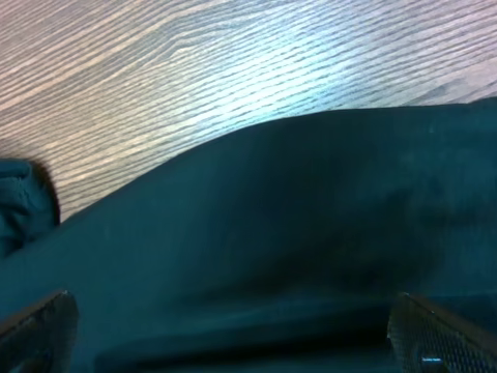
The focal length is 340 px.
Ignoring left-right and up-down, how far ahead of the fingers along the gripper's axis is the cloth @ (249,254), in centimetres? approximately 11.6 cm
Where is the cloth @ (249,254) left-right relative to the gripper fingers, and how far, in centimetres? 1.0 cm right
